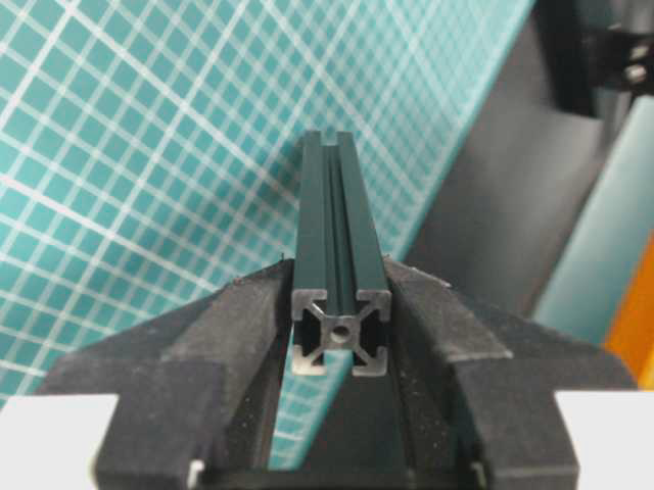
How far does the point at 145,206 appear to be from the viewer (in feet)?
0.678

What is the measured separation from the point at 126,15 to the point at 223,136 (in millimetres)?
53

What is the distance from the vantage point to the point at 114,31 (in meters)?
0.178

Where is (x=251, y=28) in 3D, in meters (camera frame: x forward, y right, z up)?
(0.214, -0.023, 0.073)

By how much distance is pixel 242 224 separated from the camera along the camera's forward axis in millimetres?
245

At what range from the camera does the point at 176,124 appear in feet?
0.671

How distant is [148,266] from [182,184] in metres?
0.029

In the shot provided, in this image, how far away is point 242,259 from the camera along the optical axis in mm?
253

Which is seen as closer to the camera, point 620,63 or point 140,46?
point 140,46

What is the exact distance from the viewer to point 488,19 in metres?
0.325

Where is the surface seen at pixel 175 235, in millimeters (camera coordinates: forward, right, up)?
(221, -49, 6)

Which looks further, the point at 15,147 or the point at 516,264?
the point at 516,264

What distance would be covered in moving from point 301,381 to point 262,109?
5.62 inches

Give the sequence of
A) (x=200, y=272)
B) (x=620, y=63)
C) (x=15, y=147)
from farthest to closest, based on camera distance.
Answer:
(x=620, y=63), (x=200, y=272), (x=15, y=147)

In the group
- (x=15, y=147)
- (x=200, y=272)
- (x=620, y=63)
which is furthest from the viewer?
(x=620, y=63)

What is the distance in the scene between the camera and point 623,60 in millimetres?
478

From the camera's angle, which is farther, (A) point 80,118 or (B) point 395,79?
(B) point 395,79

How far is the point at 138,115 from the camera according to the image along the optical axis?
7.60 inches

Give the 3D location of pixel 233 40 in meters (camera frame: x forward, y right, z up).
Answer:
(0.210, -0.028, 0.068)

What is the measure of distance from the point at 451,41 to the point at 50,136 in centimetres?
19.7

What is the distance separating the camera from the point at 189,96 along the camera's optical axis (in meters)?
0.205

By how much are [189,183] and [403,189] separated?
0.447ft

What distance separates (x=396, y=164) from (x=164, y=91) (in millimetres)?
142
